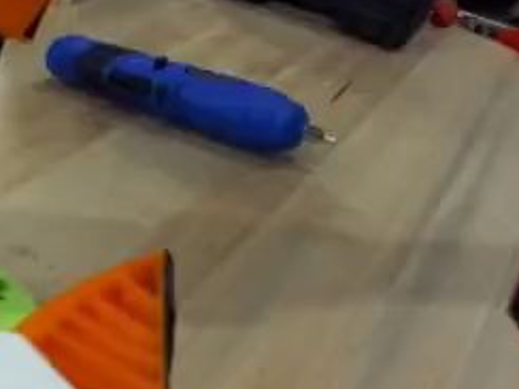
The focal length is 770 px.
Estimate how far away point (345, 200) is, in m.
0.54
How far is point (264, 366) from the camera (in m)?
0.40
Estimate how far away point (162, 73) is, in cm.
57.2
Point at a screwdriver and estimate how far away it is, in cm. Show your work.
Location: (237, 111)
Edge pixels: (48, 56), (334, 141)
Size in the image = sqrt((334 - 48)**2 + (141 - 56)**2) = 298 px
Physical size ~ 23.2 cm
Depth = focal length * physical size / size in the image = 770 * 23.2 / 298 = 59.9 cm
